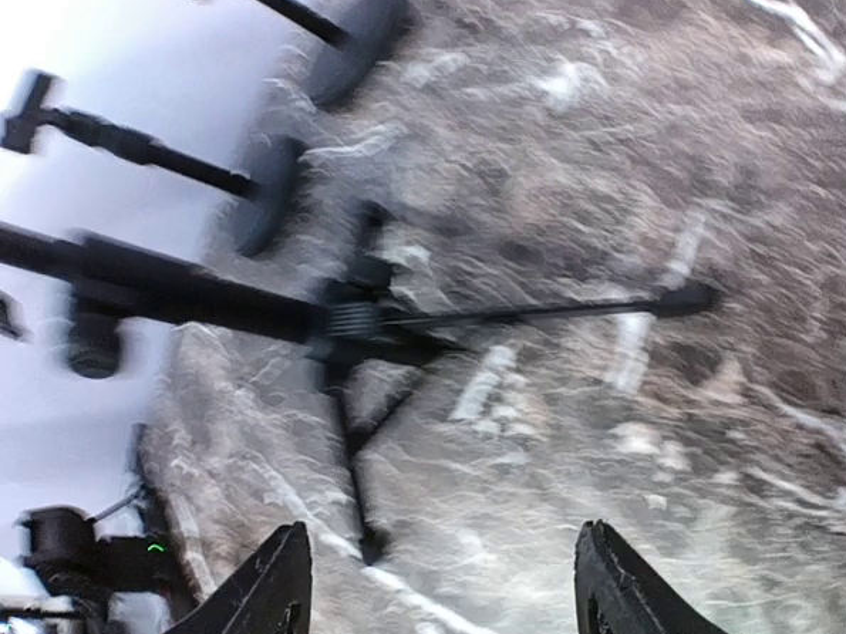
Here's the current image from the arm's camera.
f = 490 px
For the fingers to line up with the tripod at (359,323), the hand should shift 3 cm left.
In my own camera frame, to point at the tripod at (359,323) I have to go up.
